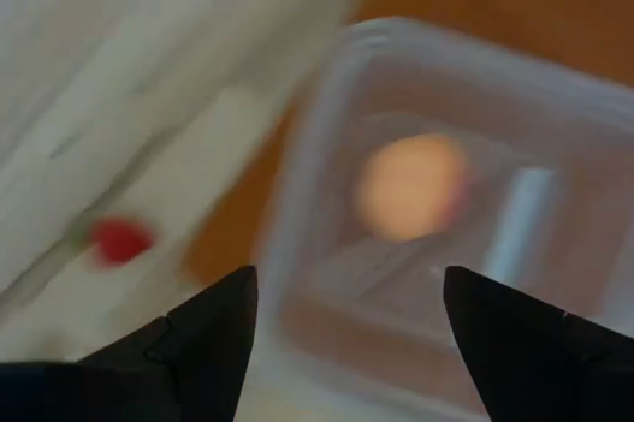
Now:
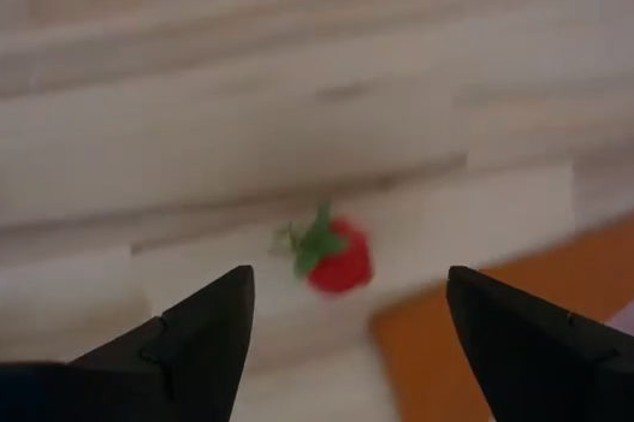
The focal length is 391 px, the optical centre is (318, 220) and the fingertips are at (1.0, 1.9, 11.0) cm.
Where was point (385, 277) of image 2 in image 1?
[166, 234]
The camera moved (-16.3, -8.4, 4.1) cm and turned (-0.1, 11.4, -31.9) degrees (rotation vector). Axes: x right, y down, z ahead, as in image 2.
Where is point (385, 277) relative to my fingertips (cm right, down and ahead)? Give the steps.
Match in image 1: (166, 234)
Lens distortion: small
Corrected for the turn = (166, 234) rotated by (0.1, -11.4, 31.9) degrees = (90, 121)
Shift in x = 90 − 385 = -295 px
Pixels from centre = 90 − 318 = -228 px
Depth = (focal length × move right − pixels from centre × move ahead) / shift = (391 × (-16.3) − (-228) × 4.1) / (-295) = (-6373.3 − (-934.8)) / (-295) = -5438.5 / (-295) = 18.4 cm
Right of the camera = (x − centre x) × depth / focal length = (385 − 318) × 18.4 / 391 = 3.2 cm
Down from the camera = (y − centre y) × depth / focal length = (277 − 220) × 18.4 / 391 = 2.7 cm
From the fingertips = (right, down, depth) − fingertips = (3.2, 2.7, 18.4) − (1.0, 1.9, 11.0) = (2.2, 0.8, 7.4) cm
Between the fingers? no
